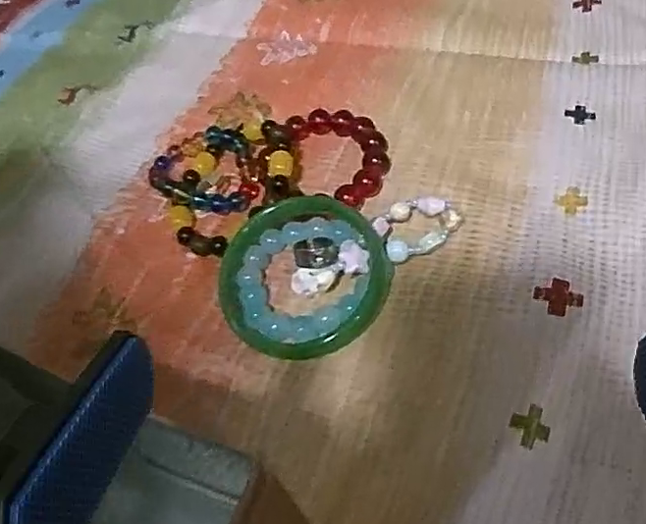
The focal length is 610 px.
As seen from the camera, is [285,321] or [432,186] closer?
[285,321]

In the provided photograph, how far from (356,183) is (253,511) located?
18.2cm

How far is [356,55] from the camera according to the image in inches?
14.17

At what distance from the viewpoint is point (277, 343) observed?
0.243 m

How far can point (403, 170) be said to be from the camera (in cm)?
29.3

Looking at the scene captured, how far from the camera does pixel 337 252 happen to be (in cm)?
26.4

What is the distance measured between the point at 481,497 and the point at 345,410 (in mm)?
61

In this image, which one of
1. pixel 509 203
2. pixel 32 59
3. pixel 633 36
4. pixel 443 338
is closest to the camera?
pixel 443 338

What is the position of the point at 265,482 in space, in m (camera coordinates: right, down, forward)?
(-0.016, 0.056, 0.147)

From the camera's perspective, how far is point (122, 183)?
0.327 meters

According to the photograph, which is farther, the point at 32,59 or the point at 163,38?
the point at 32,59

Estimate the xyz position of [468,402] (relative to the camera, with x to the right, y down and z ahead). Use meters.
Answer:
(0.052, 0.052, 0.213)

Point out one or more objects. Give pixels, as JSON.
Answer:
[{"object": "red bead bracelet", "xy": [351, 145]}, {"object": "white bead bracelet", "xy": [423, 225]}, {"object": "green bangle", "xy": [306, 278]}]

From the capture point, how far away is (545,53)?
12.85 inches

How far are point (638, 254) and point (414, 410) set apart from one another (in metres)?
0.116

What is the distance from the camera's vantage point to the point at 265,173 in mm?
305

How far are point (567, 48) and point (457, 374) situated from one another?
0.221m

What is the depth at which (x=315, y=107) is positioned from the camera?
337mm
